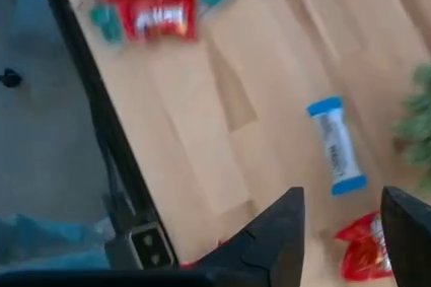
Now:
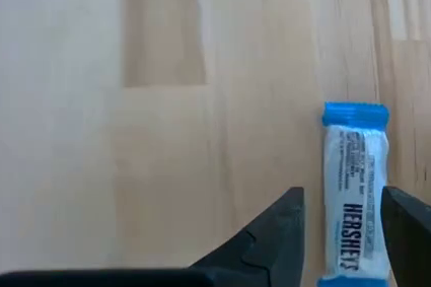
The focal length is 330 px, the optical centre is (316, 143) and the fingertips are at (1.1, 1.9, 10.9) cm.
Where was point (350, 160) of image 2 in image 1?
[326, 127]
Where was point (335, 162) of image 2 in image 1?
[321, 131]
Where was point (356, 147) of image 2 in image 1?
[326, 121]
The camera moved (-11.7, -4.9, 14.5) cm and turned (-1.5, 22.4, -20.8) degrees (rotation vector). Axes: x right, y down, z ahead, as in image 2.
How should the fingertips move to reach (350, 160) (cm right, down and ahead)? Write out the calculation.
In image 1: (326, 127)
Lens distortion: small
With the camera's turn undone = (326, 127) rotated by (1.5, -22.4, 20.8) degrees = (202, 98)
Disparity in x = 202 − 350 = -148 px
Pixels from centre = 202 − 316 = -114 px
Depth = (focal length × move right − pixels from centre × move ahead) ÷ disparity = (330 × (-11.7) − (-114) × 14.5) ÷ (-148) = (-3861 − (-1653)) ÷ (-148) = -2208 ÷ (-148) = 14.9 cm
Right of the camera = (x − centre x) × depth ÷ focal length = (350 − 316) × 14.9 ÷ 330 = 1.5 cm
Down from the camera = (y − centre y) × depth ÷ focal length = (160 − 143) × 14.9 ÷ 330 = 0.8 cm
Offset = (right, down, depth) − fingertips = (1.5, 0.8, 14.9) − (1.1, 1.9, 10.9) = (0.4, -1.1, 4.0) cm
Would the fingertips close on that exact spot? no
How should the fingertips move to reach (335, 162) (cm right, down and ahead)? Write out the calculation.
In image 1: (321, 131)
Lens distortion: small
With the camera's turn undone = (321, 131) rotated by (1.5, -22.4, 20.8) degrees = (195, 99)
Disparity in x = 195 − 335 = -140 px
Pixels from centre = 195 − 316 = -121 px
Depth = (focal length × move right − pixels from centre × move ahead) ÷ disparity = (330 × (-11.7) − (-121) × 14.5) ÷ (-140) = (-3861 − (-1754.5)) ÷ (-140) = -2106.5 ÷ (-140) = 15.0 cm
Right of the camera = (x − centre x) × depth ÷ focal length = (335 − 316) × 15.0 ÷ 330 = 0.9 cm
Down from the camera = (y − centre y) × depth ÷ focal length = (162 − 143) × 15.0 ÷ 330 = 0.9 cm
Offset = (right, down, depth) − fingertips = (0.9, 0.9, 15.0) − (1.1, 1.9, 10.9) = (-0.2, -1.0, 4.1) cm
Would the fingertips close on that exact spot? no
